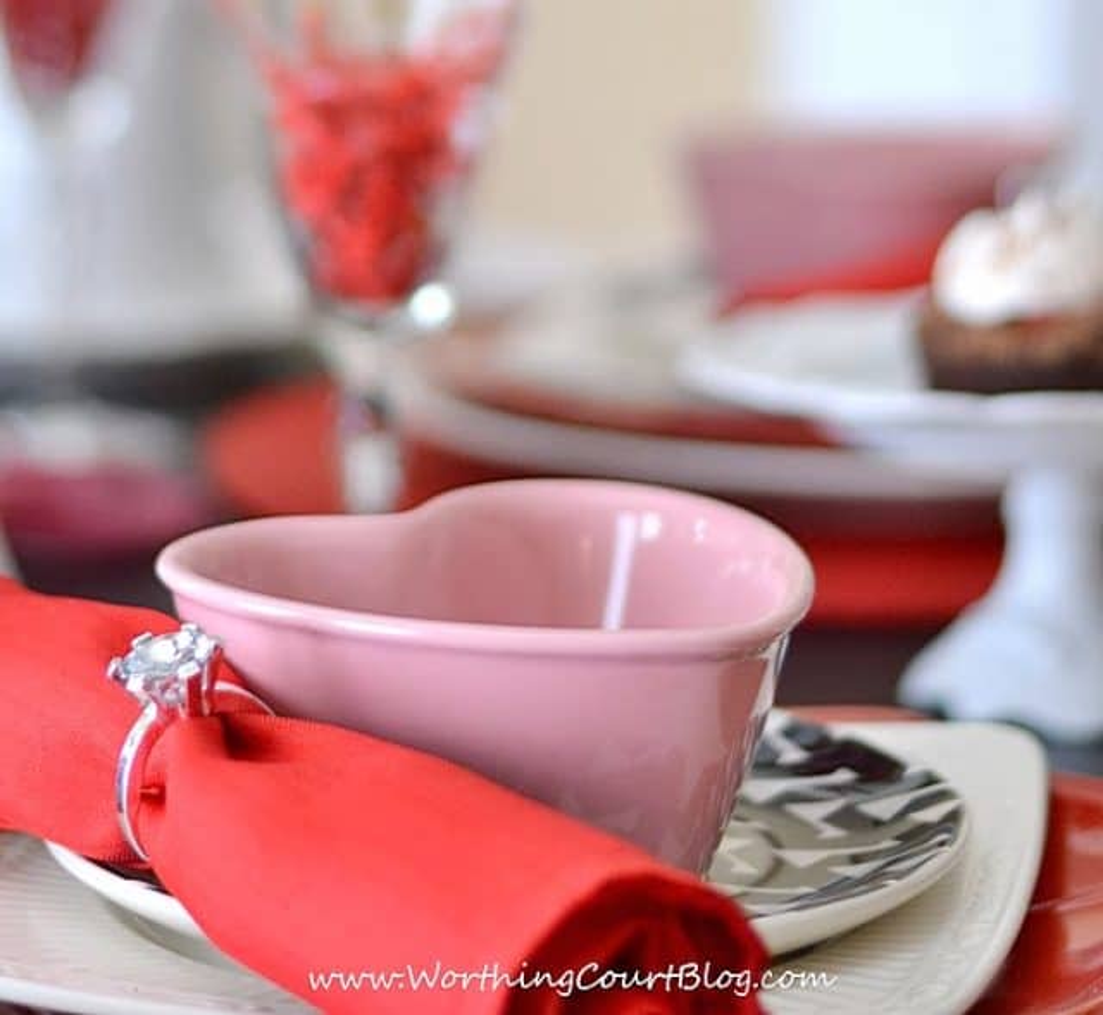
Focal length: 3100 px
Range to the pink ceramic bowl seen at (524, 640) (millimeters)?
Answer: 625
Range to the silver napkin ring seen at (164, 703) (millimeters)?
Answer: 642
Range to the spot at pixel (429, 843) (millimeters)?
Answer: 596
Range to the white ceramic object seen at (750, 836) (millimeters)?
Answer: 692
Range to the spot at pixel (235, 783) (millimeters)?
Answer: 618
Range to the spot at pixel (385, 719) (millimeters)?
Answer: 641
